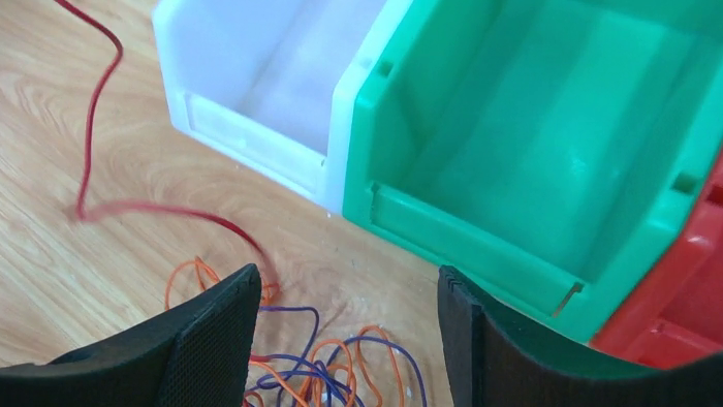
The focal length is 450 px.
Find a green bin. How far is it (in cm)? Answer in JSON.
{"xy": [549, 97], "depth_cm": 23.4}
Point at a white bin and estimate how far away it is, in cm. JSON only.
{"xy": [273, 39], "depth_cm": 28.1}
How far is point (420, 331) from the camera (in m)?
0.224
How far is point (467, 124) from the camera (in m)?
0.242
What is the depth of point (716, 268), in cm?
19.7
